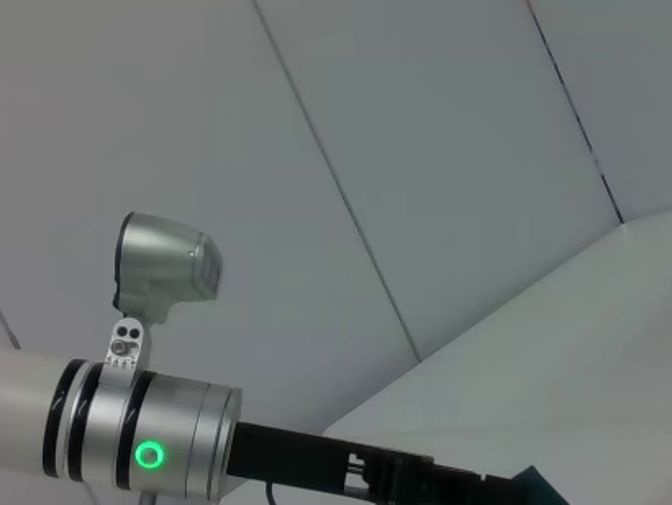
The camera's distance to the spot at (471, 369) comes out to 39.0 inches.
Relative to the camera, the spot at (567, 141) sits at a depth of 52.9 inches.
In terms of distance to the camera, between the spot at (654, 392) and the spot at (404, 53) the larger belongs to the spot at (404, 53).
